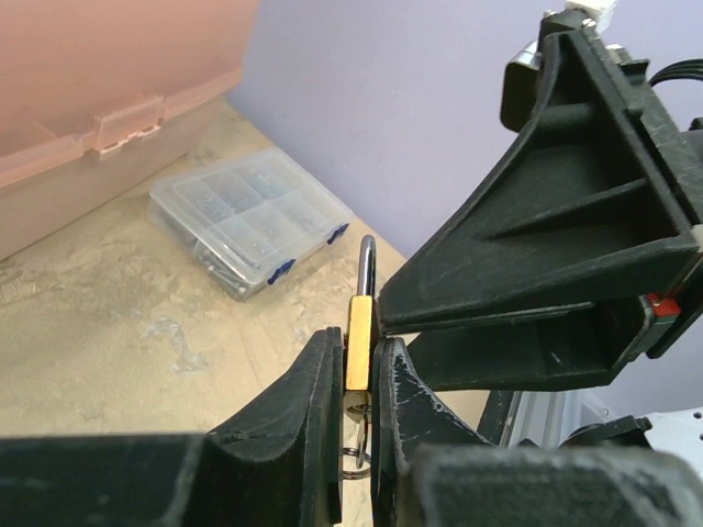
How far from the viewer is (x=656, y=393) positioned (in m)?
0.62

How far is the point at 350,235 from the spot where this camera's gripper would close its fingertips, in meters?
0.49

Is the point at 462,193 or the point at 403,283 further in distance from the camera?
the point at 462,193

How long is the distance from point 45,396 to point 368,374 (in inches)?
11.26

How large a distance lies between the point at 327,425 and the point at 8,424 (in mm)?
302

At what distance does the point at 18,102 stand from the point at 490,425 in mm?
496

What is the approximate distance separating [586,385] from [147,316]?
1.100ft

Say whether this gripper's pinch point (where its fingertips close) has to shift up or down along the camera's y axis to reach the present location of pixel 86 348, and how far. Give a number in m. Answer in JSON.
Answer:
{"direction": "down", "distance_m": 0.035}

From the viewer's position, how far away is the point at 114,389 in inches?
13.38

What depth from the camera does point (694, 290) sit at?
0.13 m

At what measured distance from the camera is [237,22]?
1.481 ft

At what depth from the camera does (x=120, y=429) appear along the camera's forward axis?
12.69 inches

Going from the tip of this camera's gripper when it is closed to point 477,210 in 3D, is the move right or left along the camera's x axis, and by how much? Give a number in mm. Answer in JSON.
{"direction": "right", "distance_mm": 35}

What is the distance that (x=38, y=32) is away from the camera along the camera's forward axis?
262 millimetres

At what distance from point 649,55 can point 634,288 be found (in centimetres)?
50.3

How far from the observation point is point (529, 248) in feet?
0.43

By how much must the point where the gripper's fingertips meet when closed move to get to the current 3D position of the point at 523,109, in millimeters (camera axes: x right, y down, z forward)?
(82, -103, 82)

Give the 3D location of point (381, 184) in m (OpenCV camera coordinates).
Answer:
(0.046, -0.116, 0.696)

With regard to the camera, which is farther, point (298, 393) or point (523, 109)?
point (523, 109)

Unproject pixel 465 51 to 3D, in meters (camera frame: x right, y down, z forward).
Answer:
(0.142, -0.264, 0.576)

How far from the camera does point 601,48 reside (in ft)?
0.51

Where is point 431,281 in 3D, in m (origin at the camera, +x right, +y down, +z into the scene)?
(0.023, 0.005, 0.132)

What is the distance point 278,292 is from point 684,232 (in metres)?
0.41

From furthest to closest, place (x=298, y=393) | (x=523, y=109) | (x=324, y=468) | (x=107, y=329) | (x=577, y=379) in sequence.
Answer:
(x=107, y=329) > (x=523, y=109) > (x=577, y=379) > (x=298, y=393) > (x=324, y=468)

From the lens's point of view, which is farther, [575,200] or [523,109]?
[523,109]

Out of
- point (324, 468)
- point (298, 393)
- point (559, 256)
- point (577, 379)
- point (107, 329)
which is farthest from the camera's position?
point (107, 329)

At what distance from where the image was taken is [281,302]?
1.575 ft
